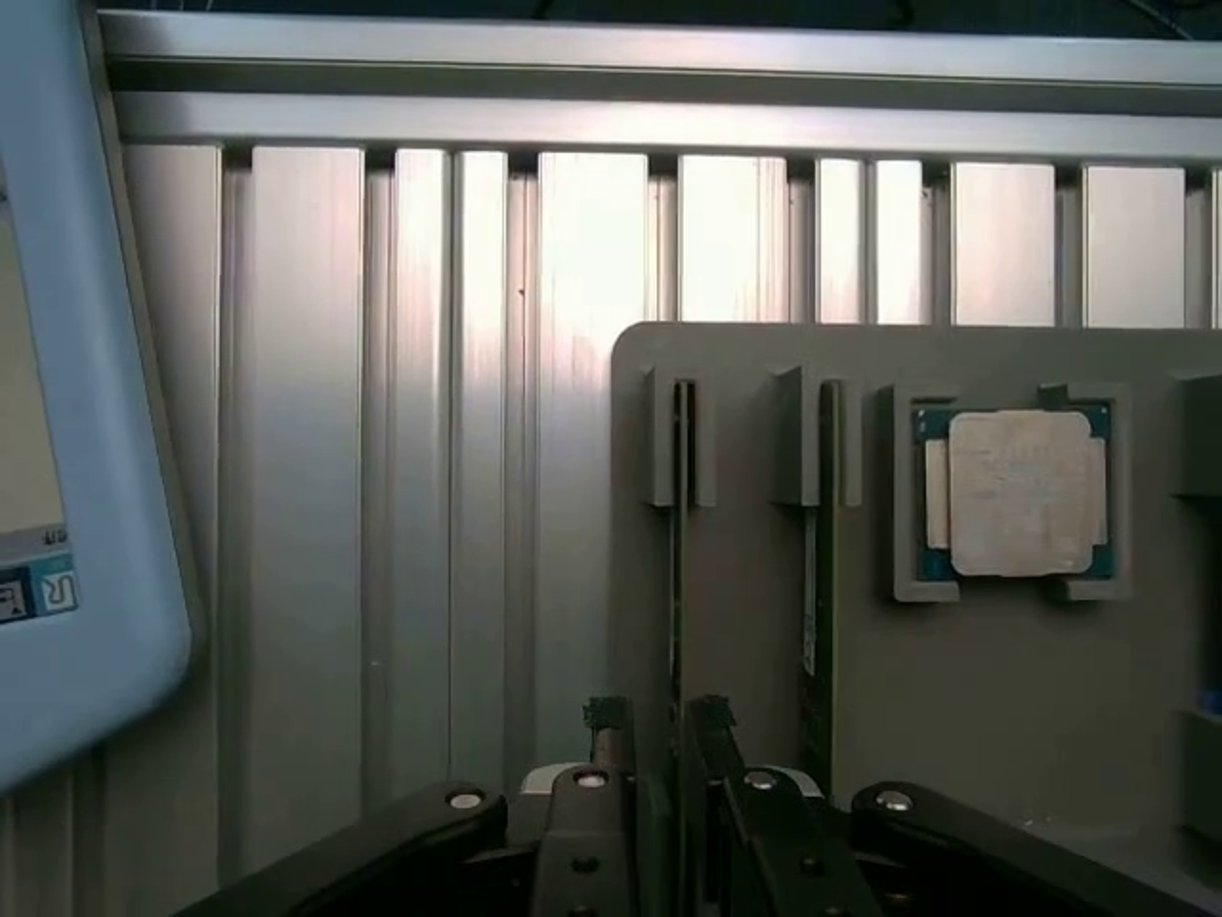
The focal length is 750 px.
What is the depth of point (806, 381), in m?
0.184
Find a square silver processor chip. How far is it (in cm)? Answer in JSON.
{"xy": [1012, 493], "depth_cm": 19.4}
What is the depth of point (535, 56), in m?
0.212
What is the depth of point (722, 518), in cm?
20.5
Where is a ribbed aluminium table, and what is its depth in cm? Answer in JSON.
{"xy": [382, 440], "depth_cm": 21.0}
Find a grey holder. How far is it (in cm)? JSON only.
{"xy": [745, 631], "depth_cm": 20.5}
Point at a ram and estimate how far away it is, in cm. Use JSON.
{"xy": [676, 553], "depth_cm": 18.7}
